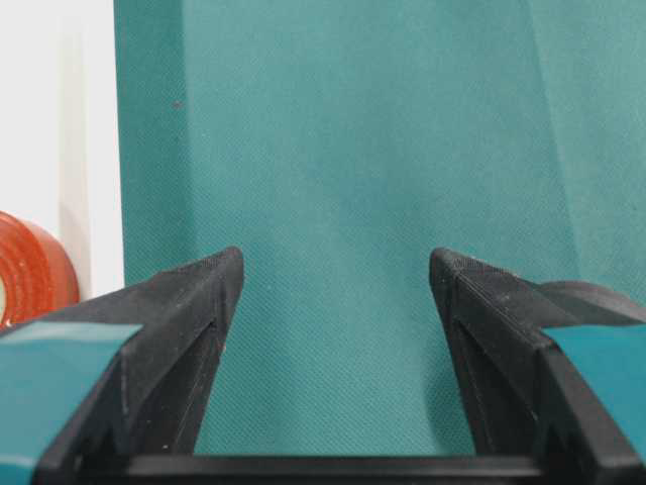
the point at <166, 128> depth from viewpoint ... 0.259 metres
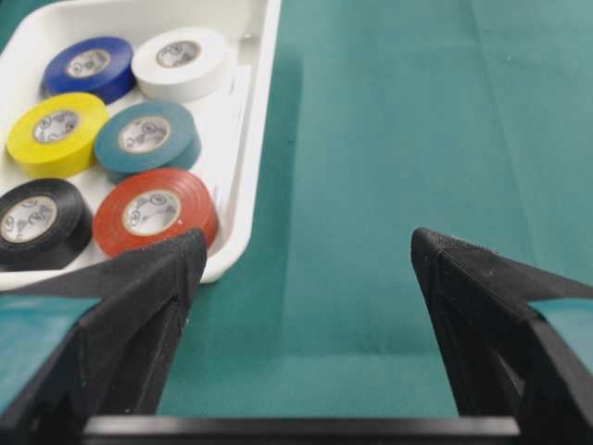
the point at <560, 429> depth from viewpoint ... 0.083 metres
